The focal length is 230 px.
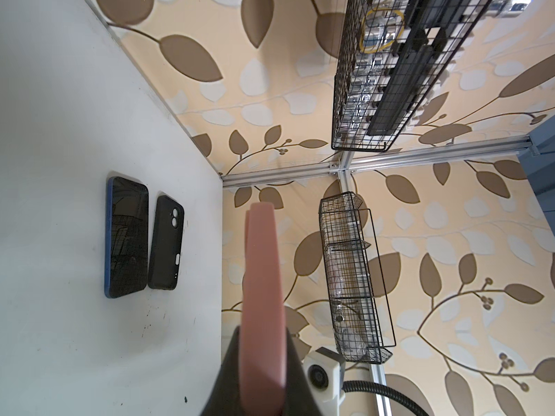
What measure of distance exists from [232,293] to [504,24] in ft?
2.670

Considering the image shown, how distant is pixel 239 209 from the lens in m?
0.811

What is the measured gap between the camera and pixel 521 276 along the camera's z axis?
66.6 centimetres

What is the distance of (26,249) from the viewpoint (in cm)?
19.1

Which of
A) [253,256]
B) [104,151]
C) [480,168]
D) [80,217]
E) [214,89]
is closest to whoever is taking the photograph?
[253,256]

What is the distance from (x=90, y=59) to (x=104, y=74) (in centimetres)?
2.2

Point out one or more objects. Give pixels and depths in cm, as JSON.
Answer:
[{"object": "blue-cased phone", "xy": [126, 238], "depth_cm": 30.5}, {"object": "empty black case", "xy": [166, 243], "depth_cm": 40.3}]

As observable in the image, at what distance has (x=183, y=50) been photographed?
392mm

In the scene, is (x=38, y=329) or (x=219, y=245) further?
(x=219, y=245)

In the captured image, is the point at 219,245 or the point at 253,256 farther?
the point at 219,245

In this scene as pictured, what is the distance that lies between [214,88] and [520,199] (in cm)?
90.1

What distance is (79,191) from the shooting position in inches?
9.74

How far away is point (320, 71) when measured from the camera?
46.3cm

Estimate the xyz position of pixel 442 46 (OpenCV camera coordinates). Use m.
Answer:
(0.166, -0.152, 0.247)

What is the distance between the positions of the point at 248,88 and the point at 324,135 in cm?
25.7

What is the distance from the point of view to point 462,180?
76.2 cm

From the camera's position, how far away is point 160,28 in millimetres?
357

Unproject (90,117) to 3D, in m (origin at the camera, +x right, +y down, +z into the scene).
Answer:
(-0.233, -0.105, 0.272)
